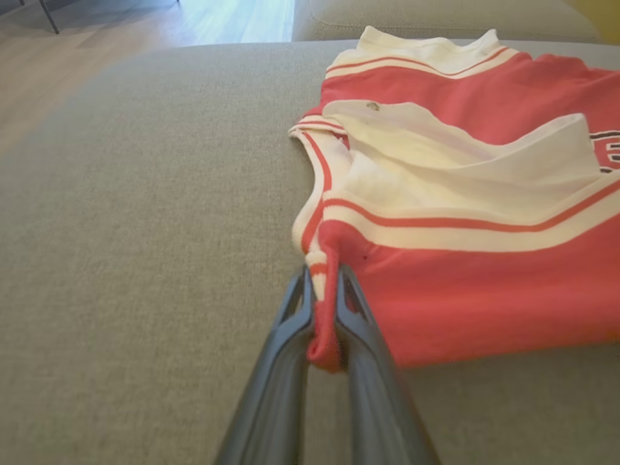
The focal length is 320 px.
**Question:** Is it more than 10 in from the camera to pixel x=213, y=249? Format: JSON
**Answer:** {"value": false}

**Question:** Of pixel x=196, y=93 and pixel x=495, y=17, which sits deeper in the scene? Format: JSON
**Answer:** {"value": "pixel x=495, y=17"}

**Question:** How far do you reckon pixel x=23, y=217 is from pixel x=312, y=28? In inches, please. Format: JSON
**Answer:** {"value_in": 22.3}

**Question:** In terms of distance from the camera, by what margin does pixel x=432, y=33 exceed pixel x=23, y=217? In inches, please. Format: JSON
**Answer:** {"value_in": 13.1}

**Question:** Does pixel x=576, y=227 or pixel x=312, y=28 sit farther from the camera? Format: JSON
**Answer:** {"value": "pixel x=312, y=28"}

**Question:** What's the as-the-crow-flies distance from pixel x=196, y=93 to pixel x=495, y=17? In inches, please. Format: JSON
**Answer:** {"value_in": 23.6}

